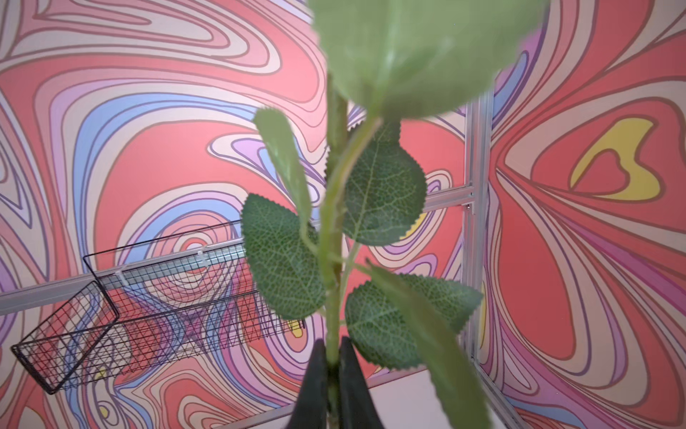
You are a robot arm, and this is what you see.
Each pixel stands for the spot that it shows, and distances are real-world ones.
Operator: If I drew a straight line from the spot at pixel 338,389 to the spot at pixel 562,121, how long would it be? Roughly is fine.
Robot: 47 centimetres
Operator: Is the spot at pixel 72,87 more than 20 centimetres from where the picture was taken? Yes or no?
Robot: yes
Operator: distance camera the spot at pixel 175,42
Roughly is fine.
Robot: 41 centimetres
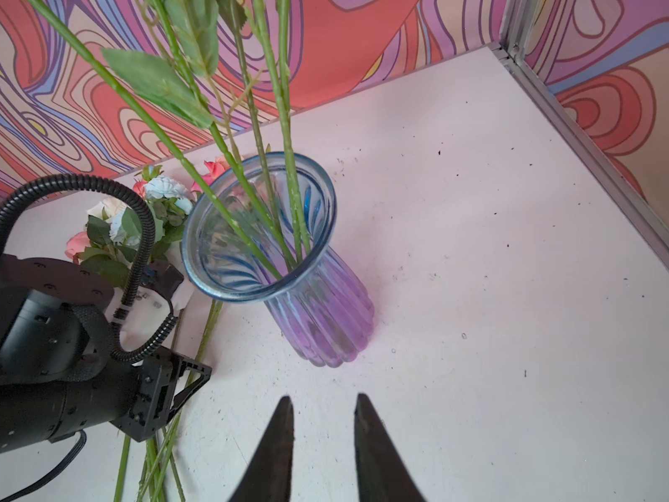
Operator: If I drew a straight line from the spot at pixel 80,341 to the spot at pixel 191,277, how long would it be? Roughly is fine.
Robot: 9 centimetres
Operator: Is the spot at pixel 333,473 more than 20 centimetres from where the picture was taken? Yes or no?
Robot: yes
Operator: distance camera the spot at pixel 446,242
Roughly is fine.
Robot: 37 centimetres
